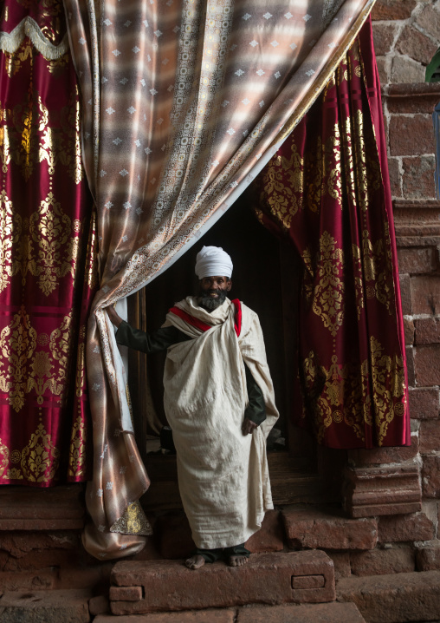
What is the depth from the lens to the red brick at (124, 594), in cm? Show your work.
Edge pixels: (109, 593), (143, 593)
Actual span across the line of sight ≈ 15.6 cm
Apparent span = 143 - 109 = 34 px
Focal length ≈ 550 px
Distance from the camera = focal length * actual span / apparent span = 550 * 15.6 / 34 = 252.4 cm
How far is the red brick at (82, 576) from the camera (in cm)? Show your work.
Edge pixels: (58, 573), (110, 578)
Actual span across the line of sight ≈ 26.1 cm
Apparent span = sqrt((110 - 58)^2 + (578 - 573)^2) = 52 px
Distance from the camera = focal length * actual span / apparent span = 550 * 26.1 / 52 = 276.1 cm
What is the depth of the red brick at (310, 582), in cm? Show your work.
Edge pixels: (291, 583), (325, 581)
Actual span across the line of sight ≈ 16.0 cm
Apparent span = sqrt((325 - 291)^2 + (583 - 581)^2) = 34 px
Distance from the camera = focal length * actual span / apparent span = 550 * 16.0 / 34 = 258.8 cm
